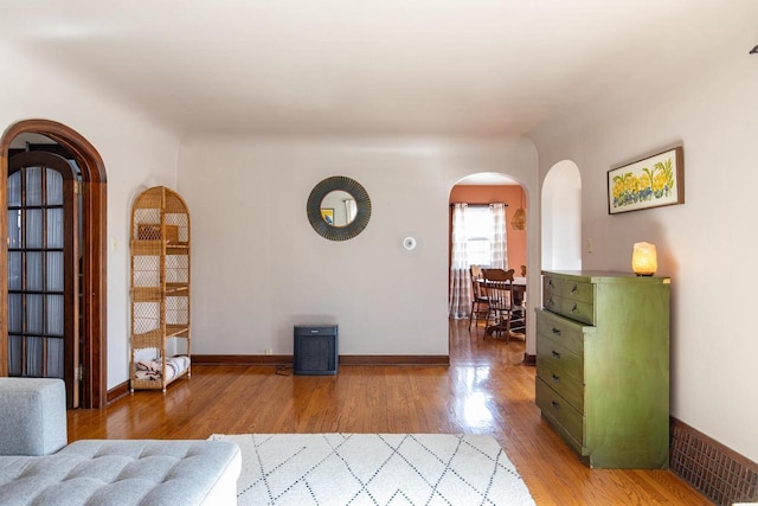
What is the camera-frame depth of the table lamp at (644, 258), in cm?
243.0
